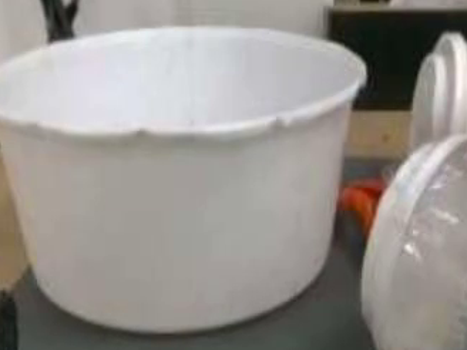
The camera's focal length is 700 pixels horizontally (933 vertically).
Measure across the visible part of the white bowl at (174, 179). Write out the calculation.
True size: about 17.7 cm
Edge pixels: (9, 185), (340, 174)
Size in pixels = sqrt((340 - 9)^2 + (185 - 174)^2) = 331 px
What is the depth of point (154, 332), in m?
0.37
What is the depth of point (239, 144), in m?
0.33
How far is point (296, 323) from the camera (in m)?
0.37
